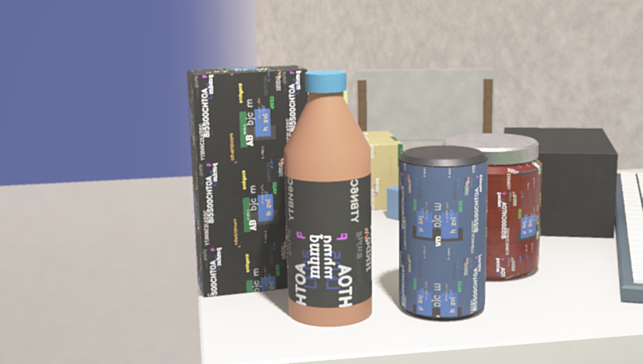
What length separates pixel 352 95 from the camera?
213.41 inches

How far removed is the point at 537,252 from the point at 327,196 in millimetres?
227

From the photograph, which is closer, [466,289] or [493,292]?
[466,289]

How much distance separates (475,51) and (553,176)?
381.5 cm

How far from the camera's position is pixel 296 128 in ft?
2.188

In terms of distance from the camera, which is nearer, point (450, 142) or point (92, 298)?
point (450, 142)

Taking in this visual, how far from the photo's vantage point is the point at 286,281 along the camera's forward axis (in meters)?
0.757

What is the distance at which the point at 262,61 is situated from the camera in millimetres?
6123

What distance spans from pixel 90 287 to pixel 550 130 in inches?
108.93

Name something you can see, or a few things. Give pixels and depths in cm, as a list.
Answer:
- can (442, 231): 66.2 cm
- bottle (328, 209): 65.4 cm

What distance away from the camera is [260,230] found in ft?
2.437

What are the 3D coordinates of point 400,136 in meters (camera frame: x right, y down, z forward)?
(0.244, -0.141, 2.825)

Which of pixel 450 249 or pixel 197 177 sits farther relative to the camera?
pixel 197 177

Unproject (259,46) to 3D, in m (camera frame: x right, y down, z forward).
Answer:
(-0.413, -0.904, 6.126)

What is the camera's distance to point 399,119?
281.4 cm

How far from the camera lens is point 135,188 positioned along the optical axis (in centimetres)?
517.1

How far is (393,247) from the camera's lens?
0.870 metres

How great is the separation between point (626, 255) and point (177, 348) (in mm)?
2264
